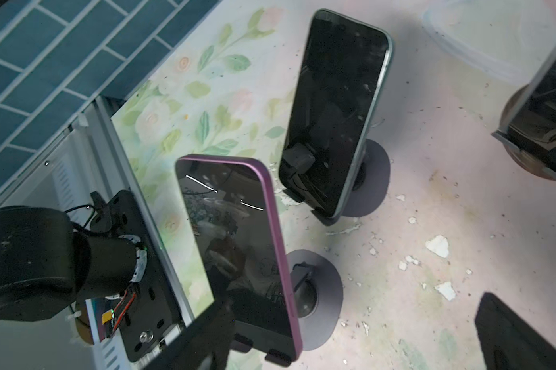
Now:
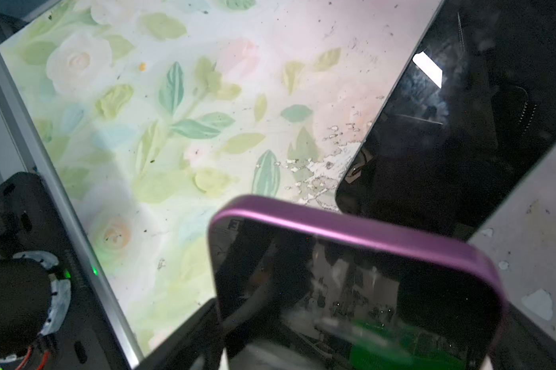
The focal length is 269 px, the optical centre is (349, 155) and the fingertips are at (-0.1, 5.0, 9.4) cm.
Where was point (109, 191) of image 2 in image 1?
[168, 196]
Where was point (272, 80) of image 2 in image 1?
[260, 113]
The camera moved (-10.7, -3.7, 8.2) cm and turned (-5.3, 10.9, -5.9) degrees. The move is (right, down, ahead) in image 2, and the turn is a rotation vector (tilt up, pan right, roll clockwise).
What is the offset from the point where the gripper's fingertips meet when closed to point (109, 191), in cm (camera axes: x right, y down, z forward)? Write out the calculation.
Match in image 1: (168, 196)
Lens distortion: small
With the camera's turn undone = (168, 196) rotated by (5.3, -10.9, 5.9) degrees = (81, 151)
Shift in y = 151 − 191 = -40 px
Pixels from centre = 151 − 155 = -4 px
Depth = (focal length × move down − pixels from centre × move ahead) / shift = (269 × (-3.7) − (-4) × 8.2) / (-40) = (-995.3 − (-32.8)) / (-40) = -962.5 / (-40) = 24.1 cm
Right of the camera ≈ -21.6 cm
Down from the camera ≈ 3.0 cm
Offset = (right, down, depth) − fingertips = (-21.6, 3.0, 24.1) − (-0.1, 5.0, 9.4) = (-21.5, -2.0, 14.7) cm
Between the fingers? no
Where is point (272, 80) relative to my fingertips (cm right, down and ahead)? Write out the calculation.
Match in image 1: (260, 113)
Lens distortion: small
With the camera's turn undone = (260, 113) rotated by (5.3, -10.9, 5.9) degrees = (203, 69)
Shift in x = 203 − 272 = -69 px
Pixels from centre = 203 − 349 = -146 px
Depth = (focal length × move right − pixels from centre × move ahead) / shift = (269 × (-10.7) − (-146) × 8.2) / (-69) = (-2878.3 − (-1197.2)) / (-69) = -1681.1 / (-69) = 24.4 cm
Right of the camera ≈ -7.0 cm
Down from the camera ≈ -6.3 cm
Offset = (right, down, depth) − fingertips = (-7.0, -6.3, 24.4) − (-0.1, 5.0, 9.4) = (-6.9, -11.3, 15.0) cm
Between the fingers? no
